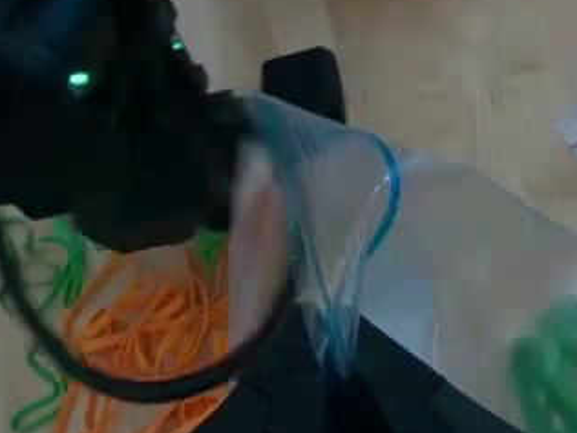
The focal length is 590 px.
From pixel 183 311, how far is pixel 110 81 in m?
0.186

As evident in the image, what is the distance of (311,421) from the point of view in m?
0.064

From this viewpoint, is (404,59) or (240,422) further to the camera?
(404,59)

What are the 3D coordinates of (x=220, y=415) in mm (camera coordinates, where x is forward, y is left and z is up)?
(64, 8, -22)

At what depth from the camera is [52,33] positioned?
0.183 metres

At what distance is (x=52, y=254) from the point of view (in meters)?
0.404

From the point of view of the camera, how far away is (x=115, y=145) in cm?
21.2

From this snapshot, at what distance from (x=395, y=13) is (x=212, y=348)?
0.895 feet

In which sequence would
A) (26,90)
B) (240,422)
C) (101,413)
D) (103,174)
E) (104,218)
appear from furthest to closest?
(101,413), (104,218), (103,174), (26,90), (240,422)

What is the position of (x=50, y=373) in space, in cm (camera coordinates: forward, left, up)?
(36.6, 15.2, -10.0)

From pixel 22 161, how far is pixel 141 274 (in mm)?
200

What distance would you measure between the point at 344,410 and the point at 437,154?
0.317 metres

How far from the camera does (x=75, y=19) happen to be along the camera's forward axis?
0.196m

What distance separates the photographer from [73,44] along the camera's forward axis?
0.623 ft

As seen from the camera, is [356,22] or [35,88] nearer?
[35,88]

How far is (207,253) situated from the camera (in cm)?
38.0

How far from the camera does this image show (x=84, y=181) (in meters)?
0.207

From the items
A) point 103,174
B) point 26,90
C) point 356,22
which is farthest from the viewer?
point 356,22

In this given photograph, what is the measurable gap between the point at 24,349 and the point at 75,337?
37 mm

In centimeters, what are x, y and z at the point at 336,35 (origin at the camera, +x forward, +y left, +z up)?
(44.0, -3.5, 13.3)

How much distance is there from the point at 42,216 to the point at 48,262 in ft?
0.679

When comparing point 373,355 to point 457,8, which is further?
point 457,8

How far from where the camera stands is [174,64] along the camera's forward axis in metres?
0.270
